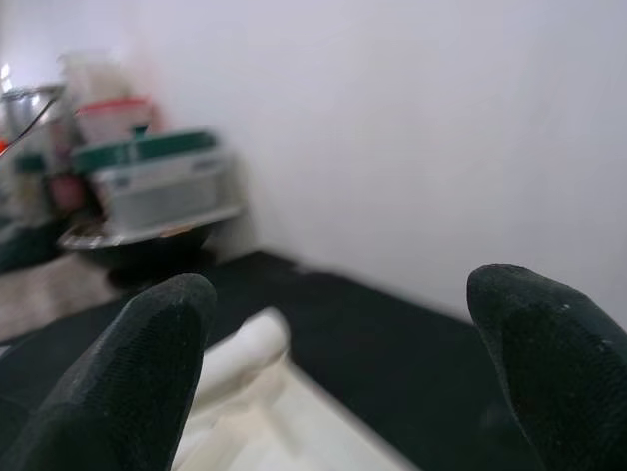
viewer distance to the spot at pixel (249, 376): 0.444 metres
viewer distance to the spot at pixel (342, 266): 0.782 metres
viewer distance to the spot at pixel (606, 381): 0.063 metres
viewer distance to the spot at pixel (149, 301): 0.078 metres
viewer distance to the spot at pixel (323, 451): 0.359 metres
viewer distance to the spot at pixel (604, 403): 0.062 metres
